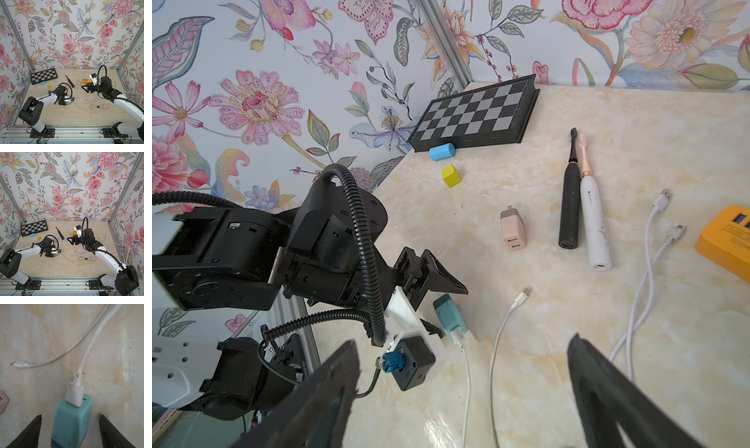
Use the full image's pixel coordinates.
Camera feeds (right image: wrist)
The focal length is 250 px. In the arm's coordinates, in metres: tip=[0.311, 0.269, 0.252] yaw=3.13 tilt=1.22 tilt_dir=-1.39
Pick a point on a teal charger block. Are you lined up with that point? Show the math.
Teal charger block: at (448, 316)
Spot straight below the gripper: (571, 414)
Offset right in the image: about -0.125 m
Offset up in the image: about 0.098 m
Image right, in the arm's axes = (cos(yaw), sin(yaw)) = (cos(3.13), sin(3.13)) = (-1.000, 0.012)
Image up, in the arm's axes = (-sin(yaw), cos(yaw)) = (-0.012, -1.000)
Move = offset right * image right + offset up * image up = -0.125 * (-1.000, 0.012) + 0.098 * (-0.012, -1.000) = (0.124, -0.100) m
Target = tip + move = (0.311, 0.269) + (0.124, -0.100) = (0.435, 0.169) m
Distance to move = sqrt(0.124^2 + (-0.100)^2) = 0.159 m
Lined up (within 0.02 m)? 0.159 >= 0.02, so no
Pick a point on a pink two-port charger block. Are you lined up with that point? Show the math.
Pink two-port charger block: at (514, 233)
Spot straight below the gripper: (571, 414)
Offset right in the image: about -0.022 m
Offset up in the image: about 0.192 m
Image right, in the arm's axes = (cos(yaw), sin(yaw)) = (cos(3.13), sin(3.13)) = (-1.000, 0.012)
Image up, in the arm's axes = (-sin(yaw), cos(yaw)) = (-0.012, -1.000)
Move = offset right * image right + offset up * image up = -0.022 * (-1.000, 0.012) + 0.192 * (-0.012, -1.000) = (0.020, -0.192) m
Target = tip + move = (0.311, 0.269) + (0.020, -0.192) = (0.331, 0.077) m
Distance to move = sqrt(0.020^2 + (-0.192)^2) = 0.193 m
Lined up (within 0.02 m)? 0.193 >= 0.02, so no
